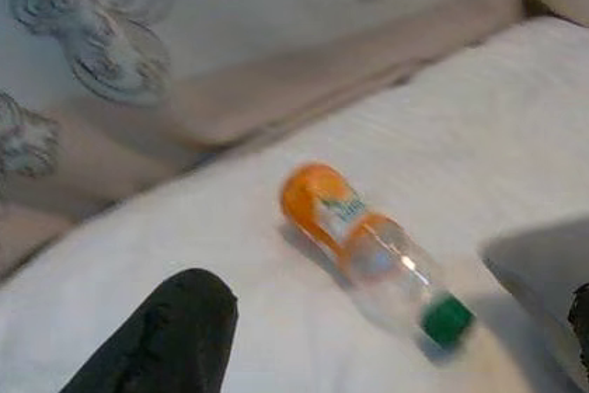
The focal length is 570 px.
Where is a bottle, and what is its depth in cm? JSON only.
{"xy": [394, 277], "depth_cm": 40.6}
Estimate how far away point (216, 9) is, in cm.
53.8
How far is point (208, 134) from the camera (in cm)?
56.8
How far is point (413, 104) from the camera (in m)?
0.722
